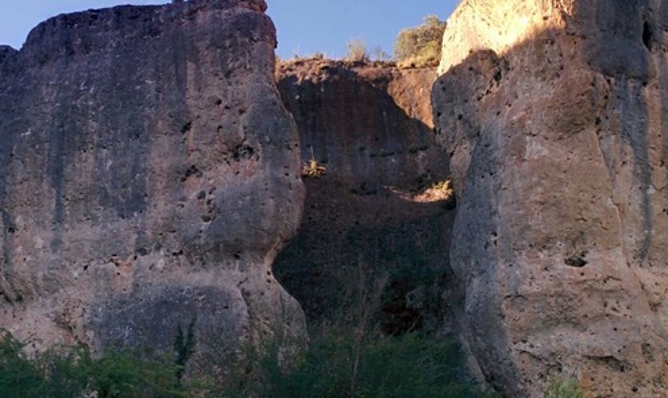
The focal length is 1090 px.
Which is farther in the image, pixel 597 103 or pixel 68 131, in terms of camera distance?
pixel 68 131

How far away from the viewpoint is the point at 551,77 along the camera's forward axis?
13942mm

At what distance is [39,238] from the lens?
52.8 feet

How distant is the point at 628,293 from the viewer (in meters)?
13.0

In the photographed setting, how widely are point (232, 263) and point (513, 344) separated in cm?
407

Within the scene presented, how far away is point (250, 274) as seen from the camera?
14.7 meters

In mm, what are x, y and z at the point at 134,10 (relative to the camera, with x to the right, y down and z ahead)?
(-3159, -2988, 17088)

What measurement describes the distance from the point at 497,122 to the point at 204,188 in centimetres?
423

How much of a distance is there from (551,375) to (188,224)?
5.52 metres

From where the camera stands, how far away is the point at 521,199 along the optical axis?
13.6 m

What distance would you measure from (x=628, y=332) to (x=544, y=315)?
3.18ft

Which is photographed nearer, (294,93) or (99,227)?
(99,227)

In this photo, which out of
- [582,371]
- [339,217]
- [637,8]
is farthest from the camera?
[339,217]

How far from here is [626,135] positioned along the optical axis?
14.1 meters

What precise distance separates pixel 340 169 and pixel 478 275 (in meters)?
7.77

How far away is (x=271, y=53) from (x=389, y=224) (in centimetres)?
420

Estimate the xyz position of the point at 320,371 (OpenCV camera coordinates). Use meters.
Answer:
(-0.15, 1.97, 12.47)

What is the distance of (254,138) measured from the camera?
1546cm

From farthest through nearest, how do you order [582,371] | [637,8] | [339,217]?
[339,217] → [637,8] → [582,371]

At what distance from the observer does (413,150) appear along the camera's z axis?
840 inches

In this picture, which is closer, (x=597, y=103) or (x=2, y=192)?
(x=597, y=103)

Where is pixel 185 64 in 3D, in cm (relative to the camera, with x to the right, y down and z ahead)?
(-224, -204, 1634)

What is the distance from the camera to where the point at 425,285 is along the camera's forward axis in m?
16.6
